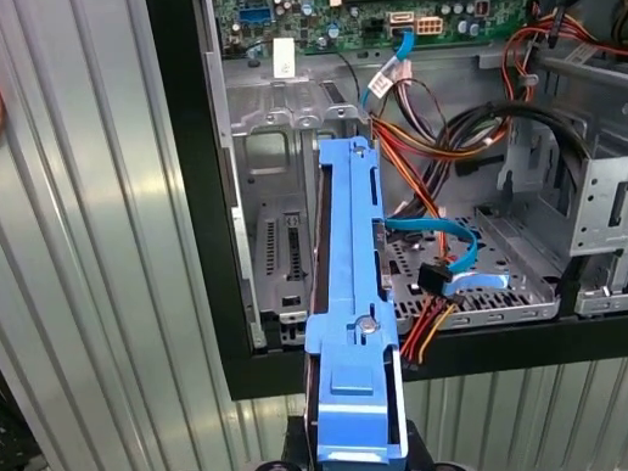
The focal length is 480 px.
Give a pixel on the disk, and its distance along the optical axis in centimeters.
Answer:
(352, 321), 13.7 centimeters

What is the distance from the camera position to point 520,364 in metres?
0.311

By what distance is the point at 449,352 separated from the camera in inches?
11.86

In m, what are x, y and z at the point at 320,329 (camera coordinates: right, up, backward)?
(0.002, -0.027, -0.136)

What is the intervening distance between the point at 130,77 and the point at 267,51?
0.368ft

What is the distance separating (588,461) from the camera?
632 mm

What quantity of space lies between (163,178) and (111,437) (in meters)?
0.335

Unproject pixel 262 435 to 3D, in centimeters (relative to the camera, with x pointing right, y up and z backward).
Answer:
(-6.3, -24.3, -57.6)

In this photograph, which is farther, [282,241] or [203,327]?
[203,327]

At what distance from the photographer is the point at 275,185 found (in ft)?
1.396

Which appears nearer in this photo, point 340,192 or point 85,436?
point 340,192

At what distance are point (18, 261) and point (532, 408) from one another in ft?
1.933

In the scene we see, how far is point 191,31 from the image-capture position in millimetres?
211

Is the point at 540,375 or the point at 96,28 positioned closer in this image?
the point at 96,28

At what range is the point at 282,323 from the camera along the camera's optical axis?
300 millimetres

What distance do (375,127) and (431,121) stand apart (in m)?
0.069

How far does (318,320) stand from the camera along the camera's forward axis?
0.456 ft

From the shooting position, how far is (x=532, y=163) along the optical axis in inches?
14.69
